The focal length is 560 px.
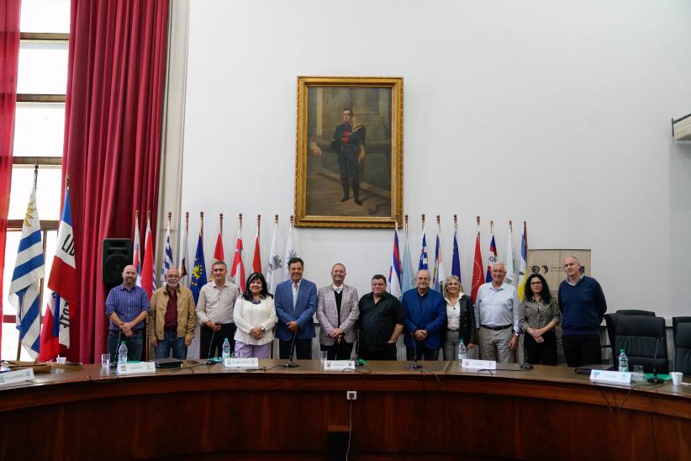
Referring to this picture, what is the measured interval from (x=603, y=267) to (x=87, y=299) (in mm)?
5971

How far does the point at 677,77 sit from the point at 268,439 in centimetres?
619

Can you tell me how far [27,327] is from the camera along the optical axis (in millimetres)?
5195

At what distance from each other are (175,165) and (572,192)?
15.5 ft

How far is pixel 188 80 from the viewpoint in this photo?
668 centimetres

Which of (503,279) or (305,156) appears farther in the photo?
(305,156)

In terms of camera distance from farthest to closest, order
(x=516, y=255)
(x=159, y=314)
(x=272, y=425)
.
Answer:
(x=516, y=255) > (x=159, y=314) > (x=272, y=425)

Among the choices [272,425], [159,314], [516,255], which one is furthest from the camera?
[516,255]

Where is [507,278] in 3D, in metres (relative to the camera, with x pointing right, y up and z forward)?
(1.82, -0.54, 6.25)

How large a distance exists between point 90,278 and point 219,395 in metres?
3.55

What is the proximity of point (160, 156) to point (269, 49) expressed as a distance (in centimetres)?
184

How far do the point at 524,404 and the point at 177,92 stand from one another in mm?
5382

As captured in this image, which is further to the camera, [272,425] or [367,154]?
[367,154]

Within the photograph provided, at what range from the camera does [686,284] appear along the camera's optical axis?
6.33 meters

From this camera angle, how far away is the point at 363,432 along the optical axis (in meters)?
3.66

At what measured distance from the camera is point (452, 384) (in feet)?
12.1

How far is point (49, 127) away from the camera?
23.7 feet

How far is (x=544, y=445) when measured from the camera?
348cm

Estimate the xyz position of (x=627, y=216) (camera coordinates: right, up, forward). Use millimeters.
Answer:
(3255, 160, 6434)

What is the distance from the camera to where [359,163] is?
21.4ft

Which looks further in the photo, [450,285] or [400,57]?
[400,57]

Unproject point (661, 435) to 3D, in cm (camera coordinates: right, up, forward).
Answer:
(172, -112, 304)

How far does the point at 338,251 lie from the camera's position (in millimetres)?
6426
